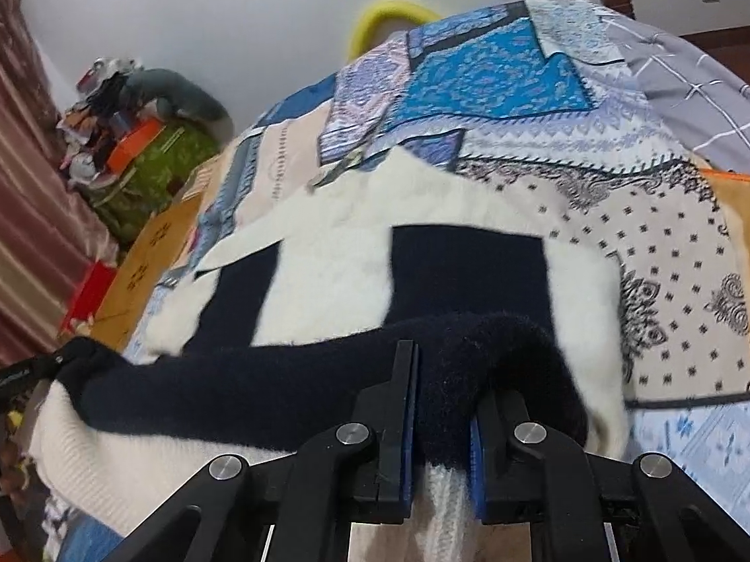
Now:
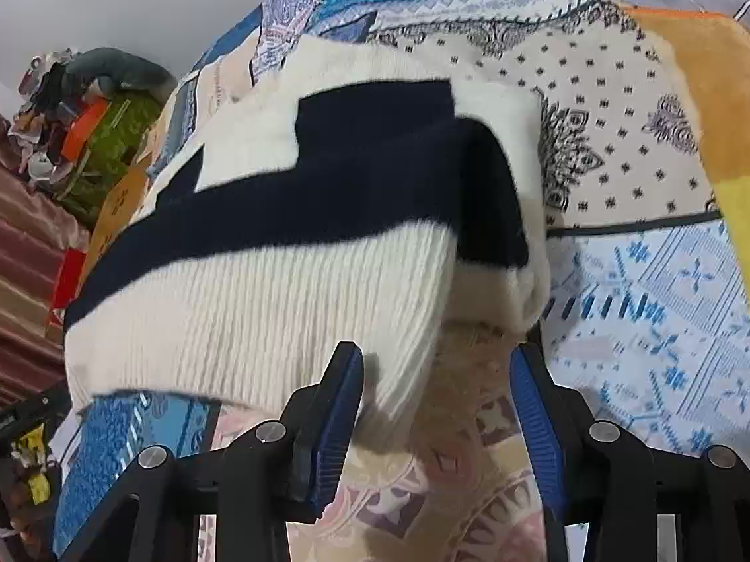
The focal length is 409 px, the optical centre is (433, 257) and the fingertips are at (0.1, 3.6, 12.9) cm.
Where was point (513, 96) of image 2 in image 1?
[599, 265]
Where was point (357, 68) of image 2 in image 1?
[449, 203]
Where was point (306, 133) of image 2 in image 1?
[401, 273]
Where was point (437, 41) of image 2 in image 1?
[528, 185]
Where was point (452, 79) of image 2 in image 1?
[544, 238]
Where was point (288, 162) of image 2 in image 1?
[380, 300]
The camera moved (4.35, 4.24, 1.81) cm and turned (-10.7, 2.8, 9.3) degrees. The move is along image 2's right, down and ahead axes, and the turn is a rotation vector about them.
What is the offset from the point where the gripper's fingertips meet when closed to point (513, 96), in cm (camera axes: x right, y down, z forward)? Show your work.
In image 1: (599, 265)
Lens distortion: too large to triangulate
Depth by eye ≈ 23.8 cm
Right of the camera ≈ 5.0 cm
Down from the camera ≈ -10.1 cm
From the fingertips = (right, down, depth) - fingertips = (5.0, -10.1, 23.8) - (0.1, 3.6, 12.9) = (4.9, -13.7, 10.9) cm
Between the fingers? no
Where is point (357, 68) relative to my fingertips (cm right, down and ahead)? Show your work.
In image 1: (449, 203)
Lens distortion: too large to triangulate
Depth by eye ≈ 27.8 cm
Right of the camera ≈ -5.7 cm
Down from the camera ≈ -14.1 cm
From the fingertips = (right, down, depth) - fingertips = (-5.7, -14.1, 27.8) - (0.1, 3.6, 12.9) = (-5.8, -17.7, 14.9) cm
Between the fingers? no
